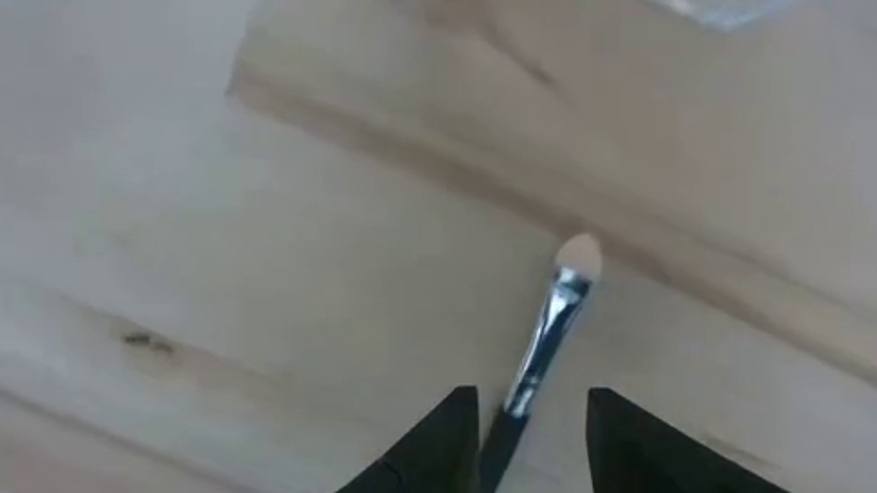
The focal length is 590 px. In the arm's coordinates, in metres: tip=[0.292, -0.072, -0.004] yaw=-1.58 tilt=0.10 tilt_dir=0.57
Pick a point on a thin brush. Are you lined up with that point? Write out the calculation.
Thin brush: pixel (548, 322)
Going straight down, the gripper lands at: (530, 384)
Error right in the picture ≈ 0.003 m
Error up in the picture ≈ 0.013 m
Picture right, in the arm's axes = (cos(yaw), sin(yaw)) = (cos(-1.58), sin(-1.58)) = (-0.009, -1.000)
Picture up, in the arm's axes = (-sin(yaw), cos(yaw)) = (1.000, -0.009)
Move = error right · picture right + error up · picture up = 0.003 · (-0.009, -1.000) + 0.013 · (1.000, -0.009) = (0.013, -0.003) m
New position = tip + move = (0.292, -0.072) + (0.013, -0.003) = (0.305, -0.075) m
Length of the move = √(0.013² + (-0.003)²) = 0.013 m
Lined up (within 0.02 m)? 0.013 < 0.02, so yes
